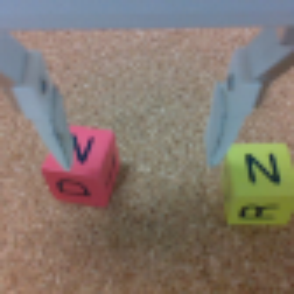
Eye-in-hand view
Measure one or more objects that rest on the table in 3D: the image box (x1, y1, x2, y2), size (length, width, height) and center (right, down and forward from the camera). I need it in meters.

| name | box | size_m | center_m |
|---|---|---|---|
| red letter cube | [42, 126, 119, 206] | [0.035, 0.035, 0.038] | [-0.038, 0.014, 0.230] |

